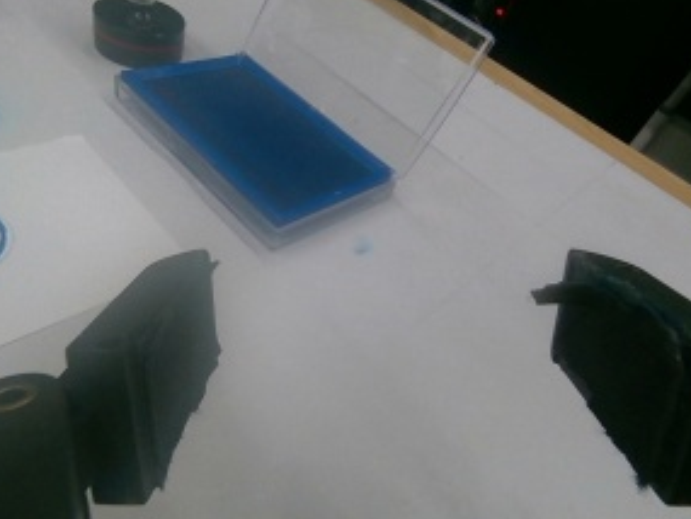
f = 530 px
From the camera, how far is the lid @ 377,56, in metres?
It's 0.294 m away.
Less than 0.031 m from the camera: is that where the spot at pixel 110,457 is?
no
